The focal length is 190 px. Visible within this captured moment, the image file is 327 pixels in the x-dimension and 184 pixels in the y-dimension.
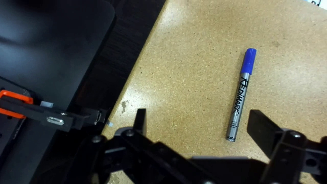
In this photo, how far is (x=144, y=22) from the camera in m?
1.091

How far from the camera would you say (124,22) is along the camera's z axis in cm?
108.1

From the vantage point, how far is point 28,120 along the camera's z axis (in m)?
0.243

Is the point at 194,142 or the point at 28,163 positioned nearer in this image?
the point at 28,163

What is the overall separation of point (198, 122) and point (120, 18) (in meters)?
0.947

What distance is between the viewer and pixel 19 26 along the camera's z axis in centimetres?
25.8

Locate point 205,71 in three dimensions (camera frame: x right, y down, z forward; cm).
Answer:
(7.5, -3.8, 33.7)

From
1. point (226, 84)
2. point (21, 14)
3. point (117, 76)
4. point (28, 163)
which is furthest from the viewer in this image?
point (117, 76)

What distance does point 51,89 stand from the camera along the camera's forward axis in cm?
24.9

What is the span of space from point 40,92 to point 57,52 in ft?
0.188

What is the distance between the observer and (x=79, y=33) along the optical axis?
260mm

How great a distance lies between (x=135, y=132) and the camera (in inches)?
4.62

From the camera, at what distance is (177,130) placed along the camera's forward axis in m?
0.323

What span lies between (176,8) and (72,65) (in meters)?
0.212

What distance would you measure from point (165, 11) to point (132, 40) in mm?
773

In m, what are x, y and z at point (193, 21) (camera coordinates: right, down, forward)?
(0.055, -0.133, 0.347)

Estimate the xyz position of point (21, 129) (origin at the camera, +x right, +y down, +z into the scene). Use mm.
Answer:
(-182, 46, 241)

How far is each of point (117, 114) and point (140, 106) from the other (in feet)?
0.134

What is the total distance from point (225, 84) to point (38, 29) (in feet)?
0.991

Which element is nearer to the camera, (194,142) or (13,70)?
(13,70)

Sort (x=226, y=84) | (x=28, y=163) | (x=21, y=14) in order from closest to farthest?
(x=28, y=163), (x=21, y=14), (x=226, y=84)

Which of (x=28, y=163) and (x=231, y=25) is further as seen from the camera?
(x=231, y=25)

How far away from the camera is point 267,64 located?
344 mm
